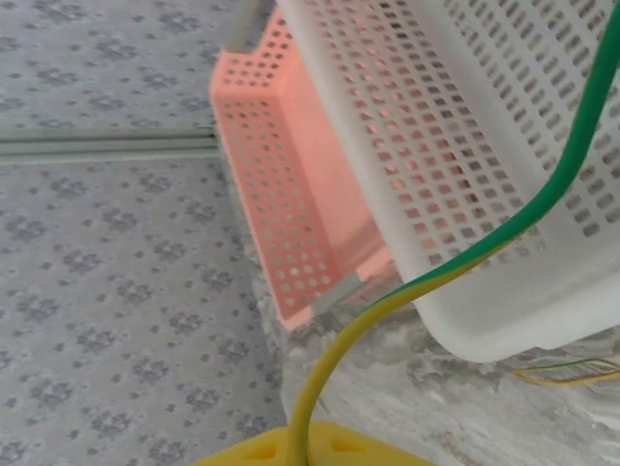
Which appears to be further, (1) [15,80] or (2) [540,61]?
(1) [15,80]

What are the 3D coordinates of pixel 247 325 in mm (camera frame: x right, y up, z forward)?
(-100, -149, 785)

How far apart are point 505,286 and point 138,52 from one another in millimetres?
534

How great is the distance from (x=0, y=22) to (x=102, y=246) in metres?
0.32

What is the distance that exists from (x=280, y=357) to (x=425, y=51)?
18.10 inches

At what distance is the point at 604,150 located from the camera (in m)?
0.28

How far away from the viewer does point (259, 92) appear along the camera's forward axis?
58.2cm

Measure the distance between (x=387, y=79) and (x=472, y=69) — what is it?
61 millimetres

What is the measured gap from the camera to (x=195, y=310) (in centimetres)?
75.6

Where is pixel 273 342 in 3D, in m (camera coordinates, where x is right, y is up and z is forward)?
(-0.053, -0.156, 0.699)

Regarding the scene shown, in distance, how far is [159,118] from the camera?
0.78 metres

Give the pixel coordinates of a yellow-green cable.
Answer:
[299,420]

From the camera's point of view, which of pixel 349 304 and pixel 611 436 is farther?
pixel 349 304

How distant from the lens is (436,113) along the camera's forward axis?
0.33 m

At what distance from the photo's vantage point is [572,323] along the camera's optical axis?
200mm

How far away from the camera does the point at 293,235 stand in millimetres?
524

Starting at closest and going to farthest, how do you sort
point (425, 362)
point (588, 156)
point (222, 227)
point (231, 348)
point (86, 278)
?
1. point (588, 156)
2. point (425, 362)
3. point (86, 278)
4. point (231, 348)
5. point (222, 227)

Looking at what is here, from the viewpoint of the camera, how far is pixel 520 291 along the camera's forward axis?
27.8 centimetres
